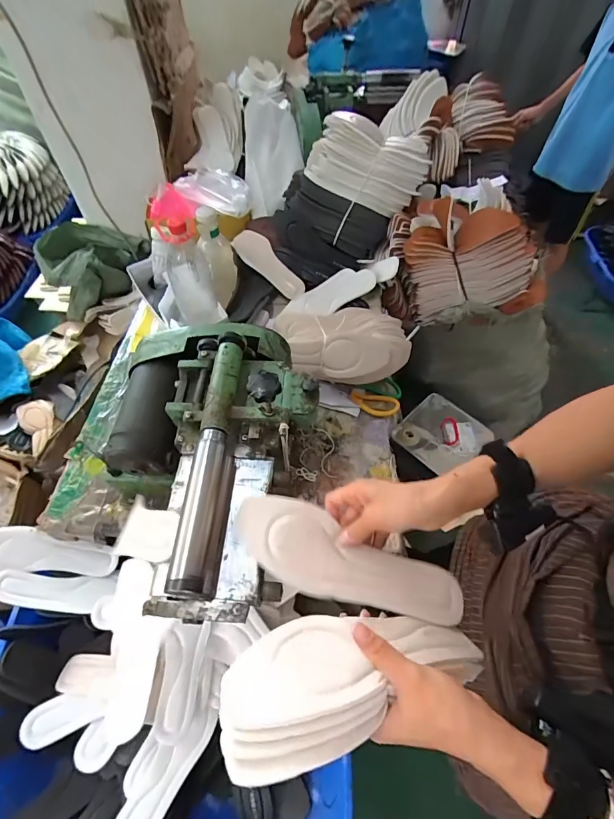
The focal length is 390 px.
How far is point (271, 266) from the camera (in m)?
0.988
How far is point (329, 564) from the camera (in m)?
0.398
